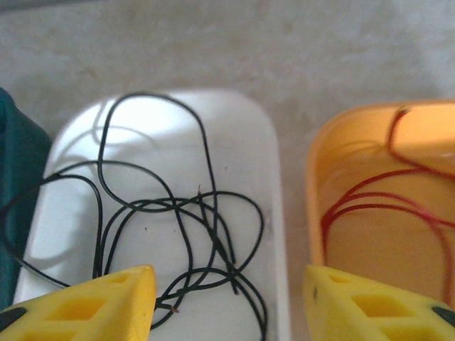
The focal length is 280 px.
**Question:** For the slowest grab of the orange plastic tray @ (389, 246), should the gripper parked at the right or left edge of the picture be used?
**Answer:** left

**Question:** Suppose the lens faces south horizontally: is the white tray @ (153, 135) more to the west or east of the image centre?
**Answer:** east

